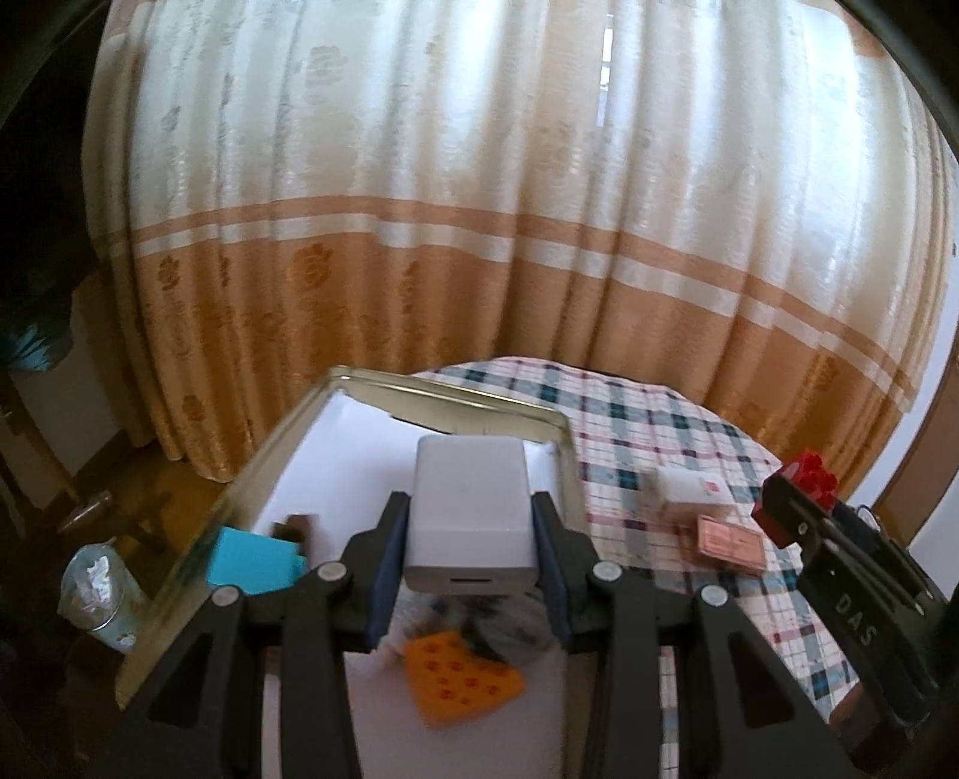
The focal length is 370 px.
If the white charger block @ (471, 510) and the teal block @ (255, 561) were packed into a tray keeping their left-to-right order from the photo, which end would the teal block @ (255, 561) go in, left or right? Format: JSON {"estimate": "left"}
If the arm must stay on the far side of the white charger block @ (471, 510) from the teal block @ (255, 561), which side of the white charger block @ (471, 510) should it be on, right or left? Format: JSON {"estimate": "right"}
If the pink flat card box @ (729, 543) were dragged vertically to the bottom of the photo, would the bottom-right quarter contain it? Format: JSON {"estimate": "yes"}
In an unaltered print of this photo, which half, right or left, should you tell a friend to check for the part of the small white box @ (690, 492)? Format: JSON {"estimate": "right"}
